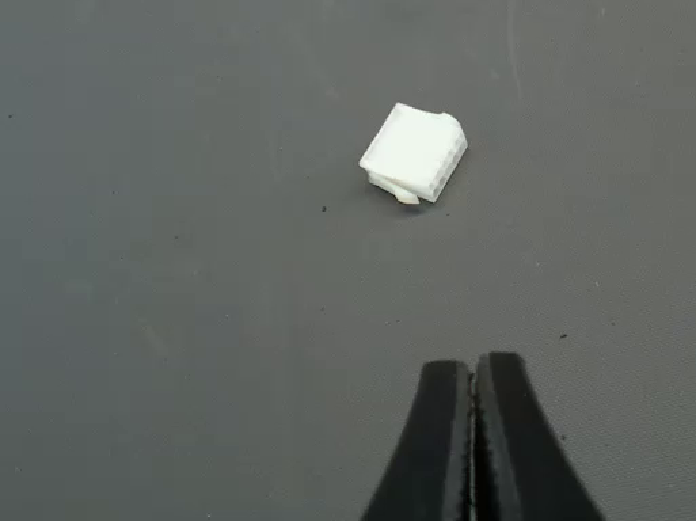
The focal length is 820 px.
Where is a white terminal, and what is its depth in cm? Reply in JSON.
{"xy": [411, 158], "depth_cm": 25.1}
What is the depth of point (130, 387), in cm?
24.6
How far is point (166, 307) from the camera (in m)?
0.26
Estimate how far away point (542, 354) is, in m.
0.22
